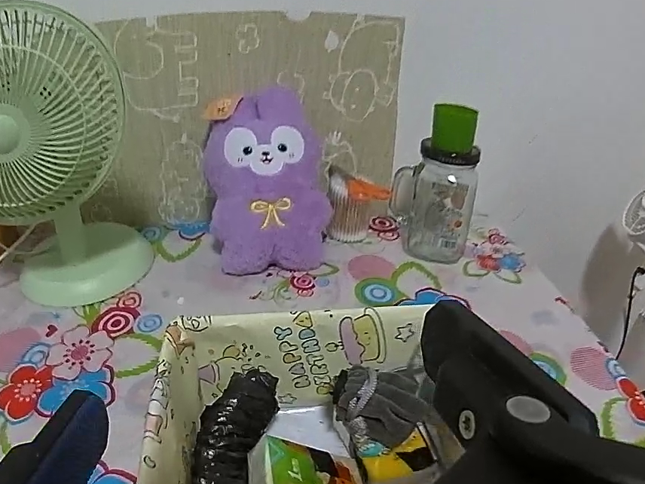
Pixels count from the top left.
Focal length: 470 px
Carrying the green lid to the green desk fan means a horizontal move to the left in the frame.
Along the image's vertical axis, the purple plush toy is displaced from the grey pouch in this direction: up.
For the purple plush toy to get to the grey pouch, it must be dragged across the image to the right.
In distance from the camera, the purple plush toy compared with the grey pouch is farther.
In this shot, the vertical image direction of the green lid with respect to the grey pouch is up.
